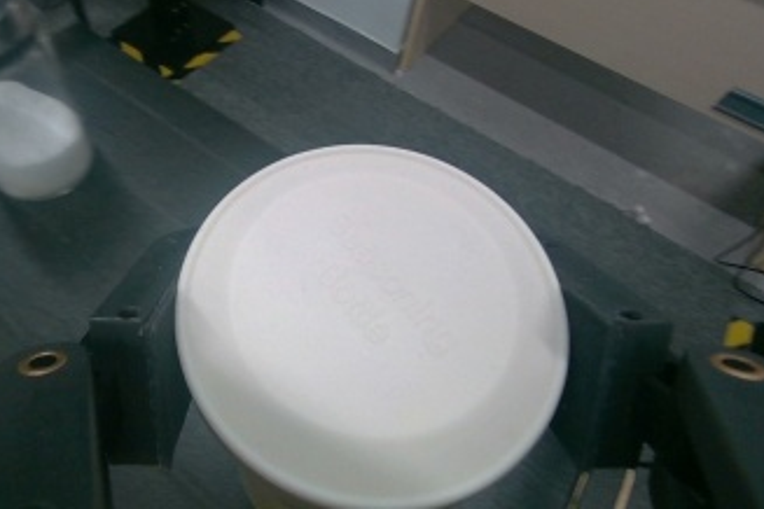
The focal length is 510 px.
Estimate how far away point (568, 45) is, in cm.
140.5
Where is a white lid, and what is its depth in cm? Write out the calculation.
Pixel: (372, 321)
Endpoints: (176, 326), (566, 326)
Span in pixels = 566 - 176 = 390 px
True span ≈ 6.5 cm
Distance = focal length × true span / span in pixels = 510 × 6.5 / 390 = 8.5 cm
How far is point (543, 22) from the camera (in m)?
1.409
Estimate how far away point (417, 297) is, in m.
0.089
